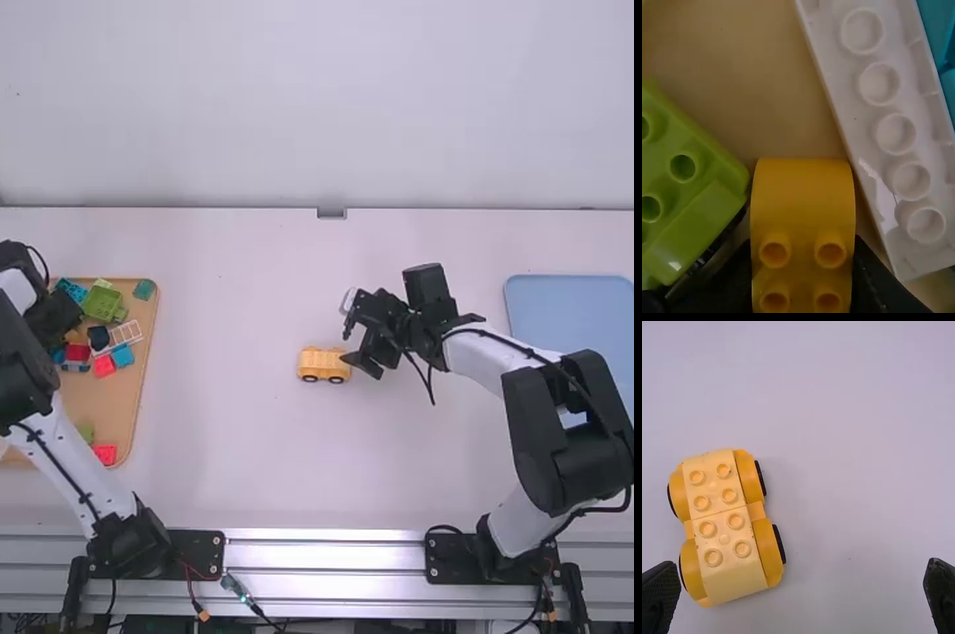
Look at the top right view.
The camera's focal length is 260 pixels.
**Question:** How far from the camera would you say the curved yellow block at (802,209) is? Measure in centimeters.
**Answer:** Estimated at 7.5 cm.

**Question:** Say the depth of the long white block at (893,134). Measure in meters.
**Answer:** It's 0.077 m away.

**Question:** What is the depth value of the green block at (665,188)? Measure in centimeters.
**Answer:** The green block at (665,188) sits about 7.3 cm away.

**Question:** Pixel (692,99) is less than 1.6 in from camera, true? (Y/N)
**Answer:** N

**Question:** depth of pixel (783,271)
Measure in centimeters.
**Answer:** 7.5 cm.

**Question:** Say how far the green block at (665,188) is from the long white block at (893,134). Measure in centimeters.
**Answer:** The distance is about 6.9 cm.

